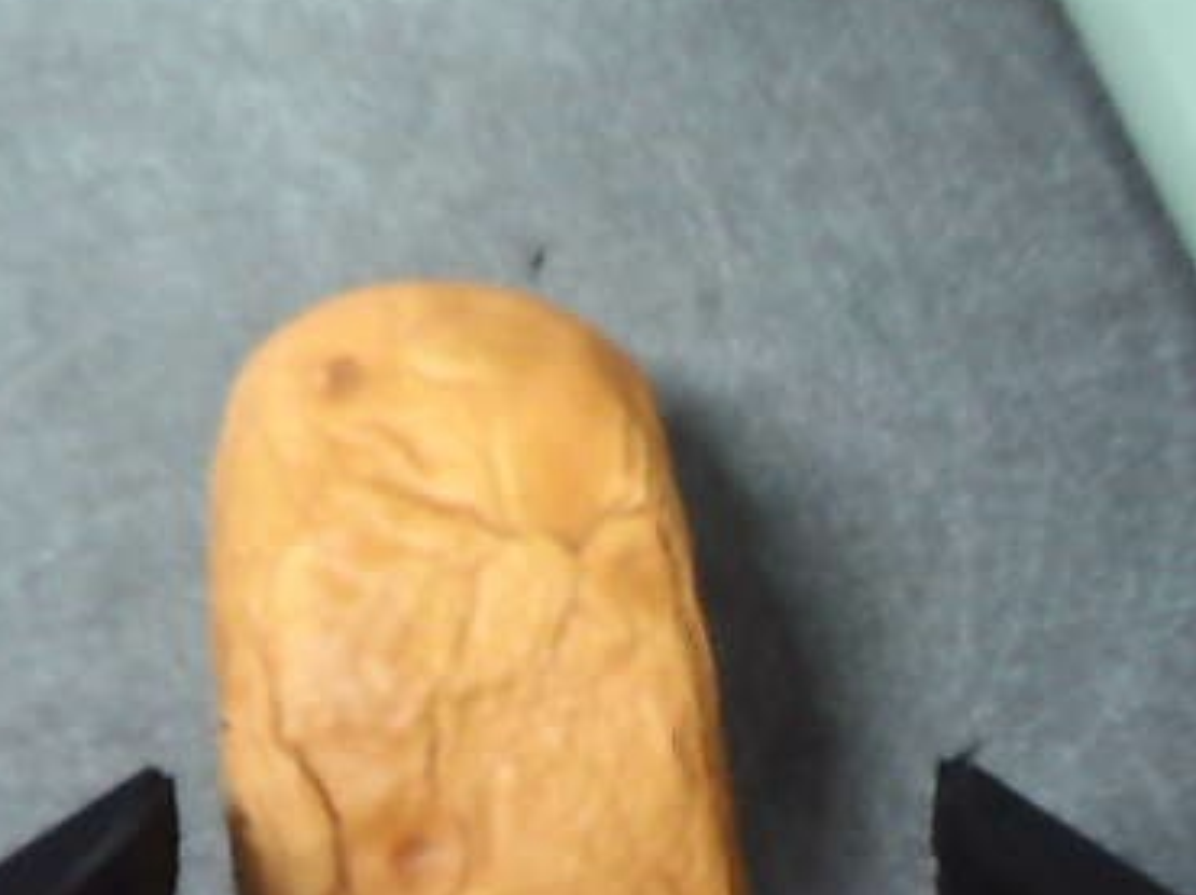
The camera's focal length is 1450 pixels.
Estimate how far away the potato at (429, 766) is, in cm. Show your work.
Real size ≈ 4.2 cm
Endpoints: (225, 791), (722, 732)
Size in pixels = √((722 − 225)² + (791 − 732)²) = 500 px
Distance = focal length × real size ÷ size in pixels = 1450 × 4.2 ÷ 500 = 12.2 cm
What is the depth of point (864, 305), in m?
0.181
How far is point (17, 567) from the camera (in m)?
0.177
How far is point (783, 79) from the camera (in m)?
0.192
